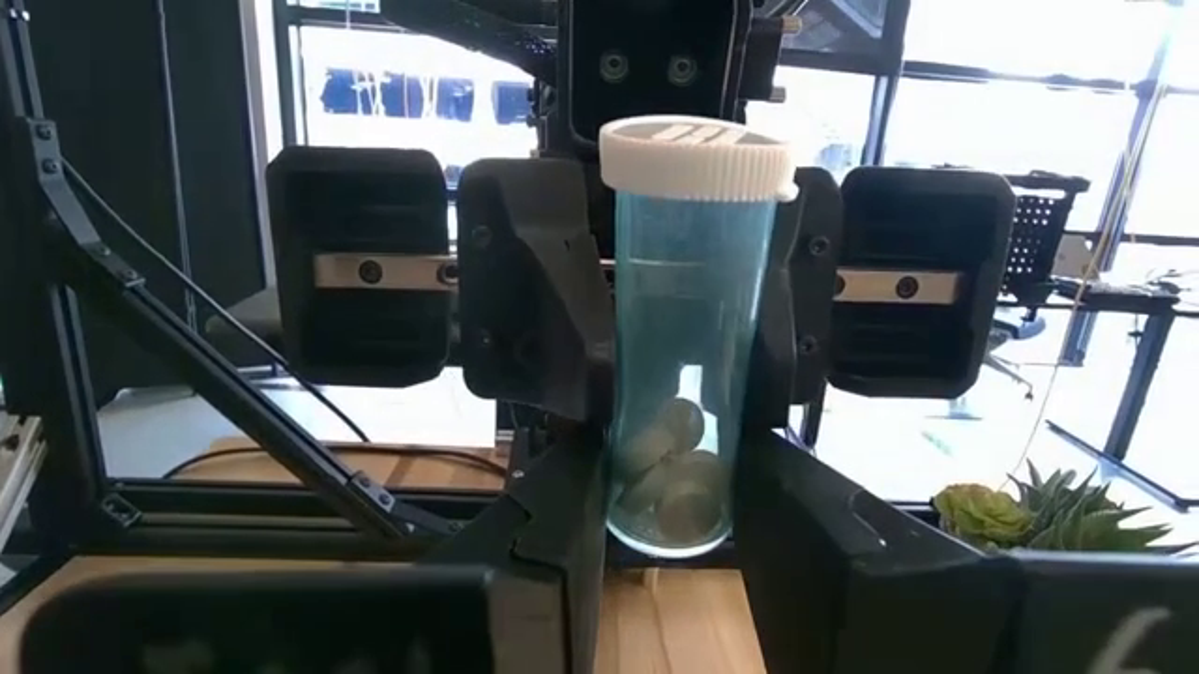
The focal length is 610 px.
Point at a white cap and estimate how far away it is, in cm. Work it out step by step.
Location: (680, 158)
Opposite edges: (600, 159), (791, 159)
Size in the image = 791 − 600 = 191 px
Physical size ≈ 2.5 cm
Depth = focal length × physical size / size in the image = 610 × 2.5 / 191 = 8.0 cm
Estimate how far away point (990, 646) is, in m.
0.041
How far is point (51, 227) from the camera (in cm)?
36.3
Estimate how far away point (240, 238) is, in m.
2.631
